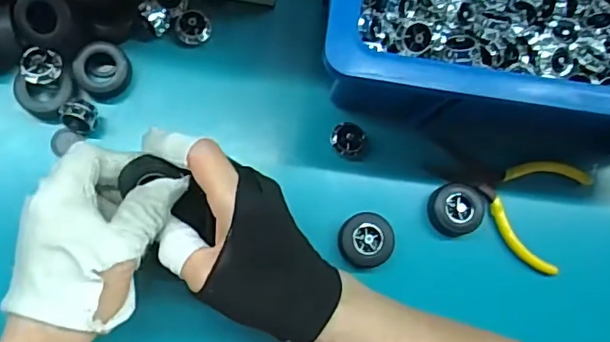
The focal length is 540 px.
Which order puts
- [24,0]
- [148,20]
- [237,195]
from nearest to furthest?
[237,195] → [24,0] → [148,20]

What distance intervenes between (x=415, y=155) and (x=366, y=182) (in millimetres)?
41

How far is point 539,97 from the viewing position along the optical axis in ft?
0.999

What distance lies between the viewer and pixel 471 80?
0.306 m

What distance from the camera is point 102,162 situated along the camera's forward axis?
1.031 ft

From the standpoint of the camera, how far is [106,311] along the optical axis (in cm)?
28.9

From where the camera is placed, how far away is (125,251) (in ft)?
0.973

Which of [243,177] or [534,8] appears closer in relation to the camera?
[243,177]

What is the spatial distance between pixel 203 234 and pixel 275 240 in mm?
49

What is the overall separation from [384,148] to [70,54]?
22.6cm

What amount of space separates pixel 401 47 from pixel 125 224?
20.5cm

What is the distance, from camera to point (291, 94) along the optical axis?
0.407 m

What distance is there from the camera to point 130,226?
305mm

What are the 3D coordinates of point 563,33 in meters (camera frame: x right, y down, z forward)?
(0.188, -0.100, 0.395)

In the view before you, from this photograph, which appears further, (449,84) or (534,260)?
(534,260)

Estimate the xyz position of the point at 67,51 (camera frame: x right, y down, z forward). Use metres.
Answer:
(-0.160, -0.081, 0.367)

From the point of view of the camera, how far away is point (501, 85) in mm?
305

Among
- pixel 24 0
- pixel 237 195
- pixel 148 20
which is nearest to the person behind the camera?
pixel 237 195

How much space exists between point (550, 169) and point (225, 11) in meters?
0.273

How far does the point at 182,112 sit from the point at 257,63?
0.067m

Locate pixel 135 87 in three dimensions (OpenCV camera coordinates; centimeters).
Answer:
(-12.2, -6.0, 39.3)

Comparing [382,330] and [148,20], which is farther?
[148,20]

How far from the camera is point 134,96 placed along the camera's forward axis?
0.393 m
